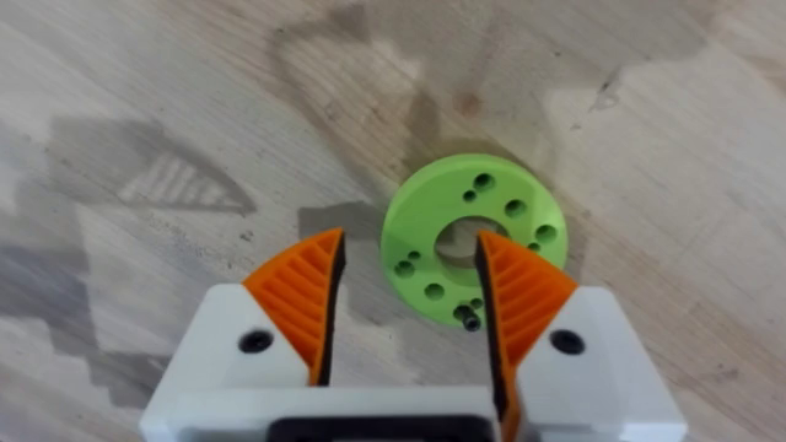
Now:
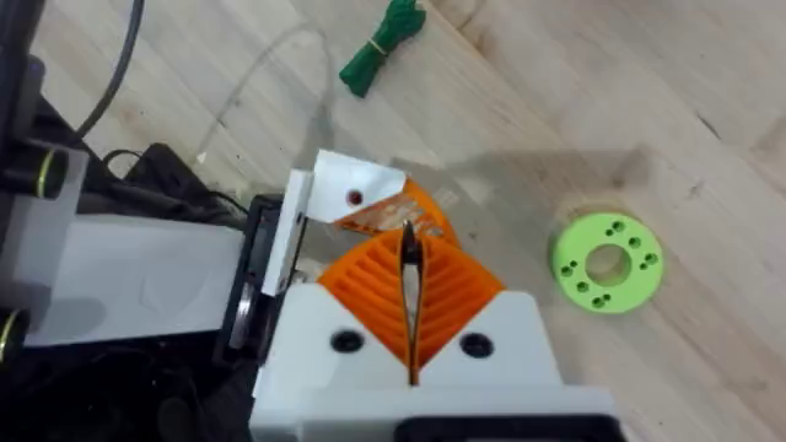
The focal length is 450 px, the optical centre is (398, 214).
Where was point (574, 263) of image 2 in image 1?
[415, 254]
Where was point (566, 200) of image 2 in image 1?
[386, 149]
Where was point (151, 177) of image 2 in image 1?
out of view
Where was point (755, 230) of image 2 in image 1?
[715, 143]
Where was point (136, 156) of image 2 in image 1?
out of view
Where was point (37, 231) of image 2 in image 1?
out of view
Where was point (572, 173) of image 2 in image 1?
[386, 97]
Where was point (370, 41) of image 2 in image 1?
out of view
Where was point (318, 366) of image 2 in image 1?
on the gripper
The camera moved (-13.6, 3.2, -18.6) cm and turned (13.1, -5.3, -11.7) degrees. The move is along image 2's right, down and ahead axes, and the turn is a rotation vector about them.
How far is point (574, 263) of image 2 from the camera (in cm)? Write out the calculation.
Same point in image 1: (415, 254)
Lens distortion: small
Without the rotation = (415, 254) rotated by (-13.1, 5.3, 11.7) degrees = (439, 369)
Disparity in x = 439 - 574 = -135 px
Pixels from centre = 439 - 398 = 41 px
Depth = (focal length · move right - pixels from centre · move ahead) / disparity = (450 · (-13.6) - 41 · (-18.6)) / (-135) = (-6120 - (-762.6)) / (-135) = -5357.4 / (-135) = 39.7 cm
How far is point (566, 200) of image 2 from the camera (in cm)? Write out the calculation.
Same point in image 1: (386, 149)
Lens distortion: small
Without the rotation = (386, 149) rotated by (-13.1, 5.3, 11.7) degrees = (430, 255)
Disparity in x = 430 - 566 = -136 px
Pixels from centre = 430 - 398 = 32 px
Depth = (focal length · move right - pixels from centre · move ahead) / disparity = (450 · (-13.6) - 32 · (-18.6)) / (-136) = (-6120 - (-595.2)) / (-136) = -5524.8 / (-136) = 40.6 cm
